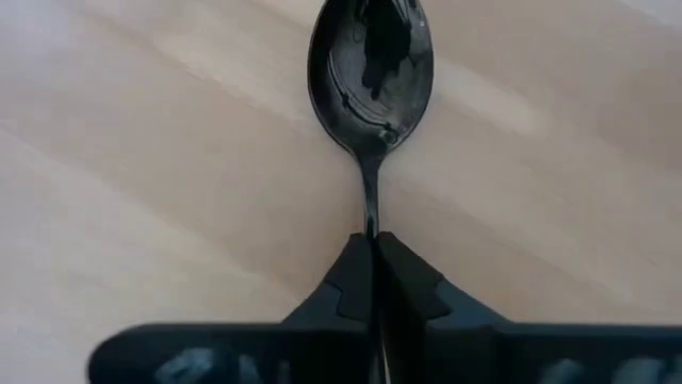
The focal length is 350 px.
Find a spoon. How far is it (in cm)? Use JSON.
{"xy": [370, 57], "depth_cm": 10.5}
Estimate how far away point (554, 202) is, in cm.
11.2
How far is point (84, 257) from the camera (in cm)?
11.3
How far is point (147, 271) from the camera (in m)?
0.111
